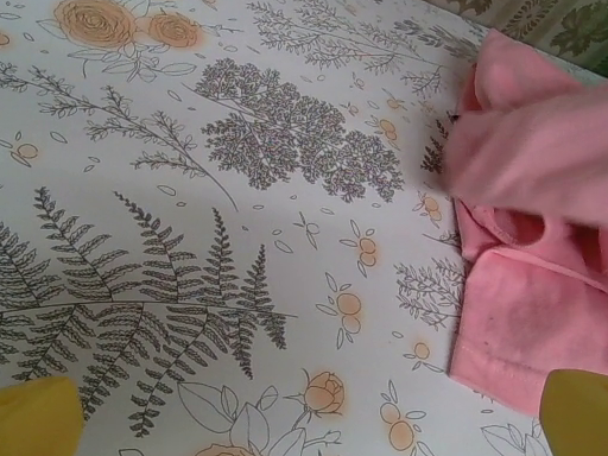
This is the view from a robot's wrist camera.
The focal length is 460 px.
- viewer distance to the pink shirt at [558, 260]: 0.269 meters
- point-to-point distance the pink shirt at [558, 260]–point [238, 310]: 0.192 meters
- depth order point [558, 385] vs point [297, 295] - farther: point [297, 295]
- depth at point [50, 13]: 0.233 meters
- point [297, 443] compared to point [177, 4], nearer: point [297, 443]
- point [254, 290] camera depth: 0.204 meters
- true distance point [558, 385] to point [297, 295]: 0.133 meters
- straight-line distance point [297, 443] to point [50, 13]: 0.238 meters
